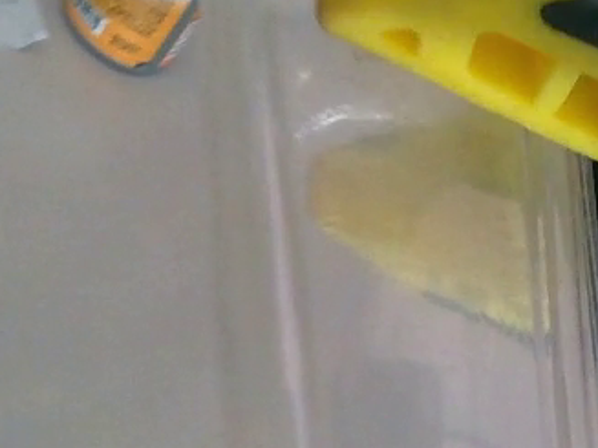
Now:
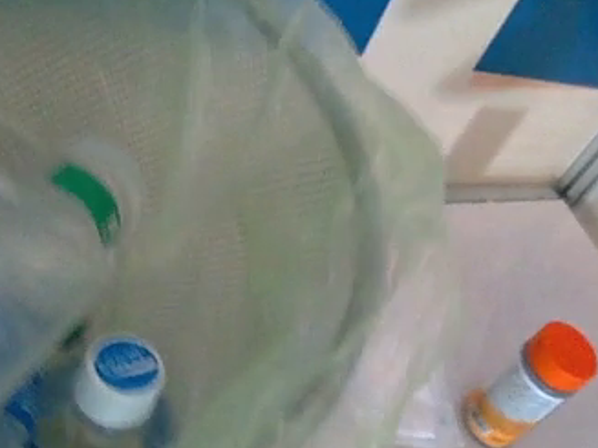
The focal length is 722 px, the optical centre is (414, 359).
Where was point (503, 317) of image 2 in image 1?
out of view
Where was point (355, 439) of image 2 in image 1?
out of view
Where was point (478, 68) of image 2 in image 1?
out of view
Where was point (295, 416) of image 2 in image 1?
out of view
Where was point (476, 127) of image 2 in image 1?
out of view
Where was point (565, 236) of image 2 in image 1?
out of view
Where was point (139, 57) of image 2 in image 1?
out of view
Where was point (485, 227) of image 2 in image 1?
out of view
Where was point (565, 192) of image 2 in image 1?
out of view
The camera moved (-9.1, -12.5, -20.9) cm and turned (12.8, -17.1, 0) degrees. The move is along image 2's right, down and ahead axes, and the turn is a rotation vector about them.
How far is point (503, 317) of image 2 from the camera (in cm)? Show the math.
Same point in image 1: out of view, so can't triangulate
Estimated depth ≈ 67.8 cm
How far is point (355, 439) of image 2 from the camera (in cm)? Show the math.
Same point in image 1: out of view, so can't triangulate
Estimated depth ≈ 15.8 cm
